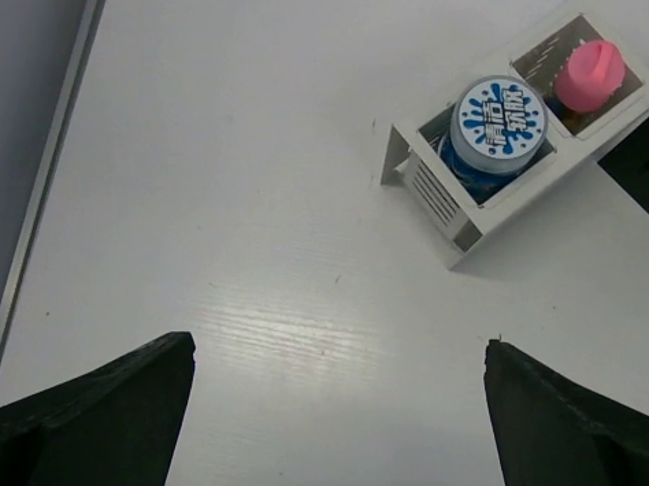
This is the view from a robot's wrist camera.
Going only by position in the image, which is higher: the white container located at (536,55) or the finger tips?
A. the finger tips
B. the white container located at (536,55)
B.
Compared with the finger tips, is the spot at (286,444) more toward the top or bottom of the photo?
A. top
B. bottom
B.
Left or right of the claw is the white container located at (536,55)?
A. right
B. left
A.
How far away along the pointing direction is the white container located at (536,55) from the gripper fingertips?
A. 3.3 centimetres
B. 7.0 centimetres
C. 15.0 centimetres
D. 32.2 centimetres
D.
